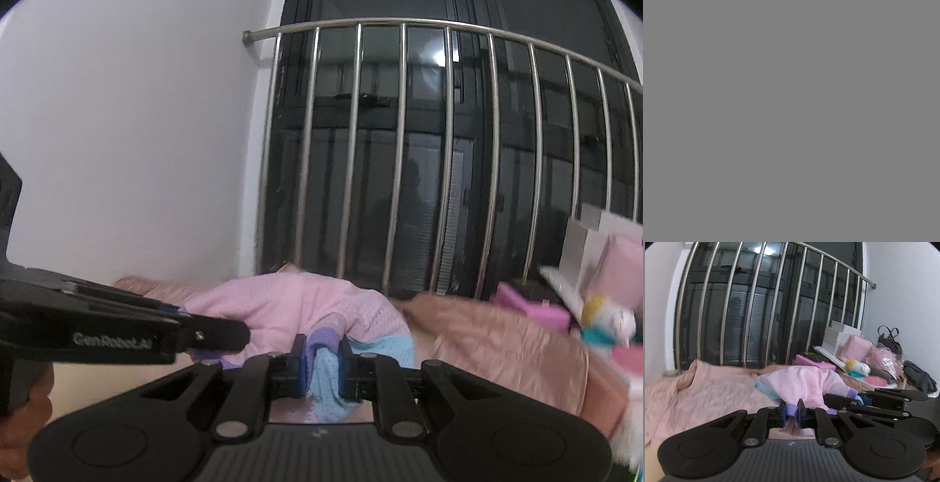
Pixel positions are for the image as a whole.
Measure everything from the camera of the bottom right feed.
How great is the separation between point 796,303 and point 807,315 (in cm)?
13.0

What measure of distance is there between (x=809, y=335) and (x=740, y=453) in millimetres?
850

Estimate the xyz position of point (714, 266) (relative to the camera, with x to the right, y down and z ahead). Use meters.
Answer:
(-0.437, -0.566, 0.526)

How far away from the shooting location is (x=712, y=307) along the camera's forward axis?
1.988 feet

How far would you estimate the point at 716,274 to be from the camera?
55.4cm

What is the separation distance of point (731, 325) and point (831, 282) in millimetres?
724

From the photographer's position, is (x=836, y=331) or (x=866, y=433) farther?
(x=836, y=331)

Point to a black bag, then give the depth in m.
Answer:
[888, 339], 0.750 m

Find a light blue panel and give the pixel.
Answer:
(763, 389)

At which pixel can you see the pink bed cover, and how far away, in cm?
[706, 395], 46.8 cm

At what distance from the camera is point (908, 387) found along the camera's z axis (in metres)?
0.567

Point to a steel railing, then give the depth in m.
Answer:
(750, 306), 0.636 m

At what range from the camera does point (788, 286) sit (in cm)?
77.9

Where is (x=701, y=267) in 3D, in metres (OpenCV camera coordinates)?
(-0.520, -0.573, 0.501)

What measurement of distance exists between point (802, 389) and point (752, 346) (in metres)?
0.708

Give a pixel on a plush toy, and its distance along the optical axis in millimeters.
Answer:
(858, 368), 533 millimeters

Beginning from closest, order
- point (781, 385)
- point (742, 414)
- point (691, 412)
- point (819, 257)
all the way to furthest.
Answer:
point (742, 414) < point (781, 385) < point (691, 412) < point (819, 257)

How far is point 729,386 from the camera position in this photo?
0.573m

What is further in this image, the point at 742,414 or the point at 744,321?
the point at 744,321

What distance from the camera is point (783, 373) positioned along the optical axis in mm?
177

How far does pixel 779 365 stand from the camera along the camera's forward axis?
62.8 cm

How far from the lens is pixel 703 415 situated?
1.172ft

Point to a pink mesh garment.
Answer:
(802, 382)
